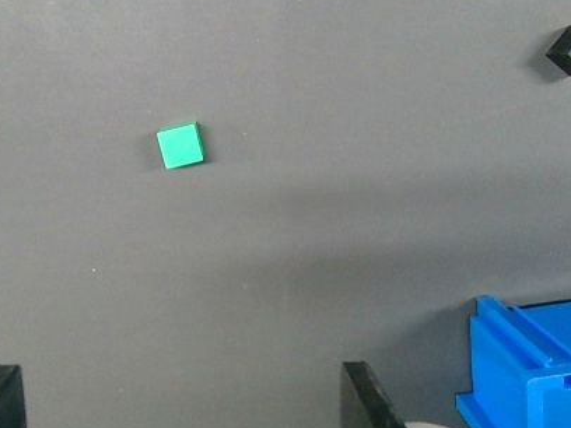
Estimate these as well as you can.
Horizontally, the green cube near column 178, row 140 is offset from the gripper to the left.
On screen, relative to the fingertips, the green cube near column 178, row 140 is higher.
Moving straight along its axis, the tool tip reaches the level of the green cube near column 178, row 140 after 36 centimeters.
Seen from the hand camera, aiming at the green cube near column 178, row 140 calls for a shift up.
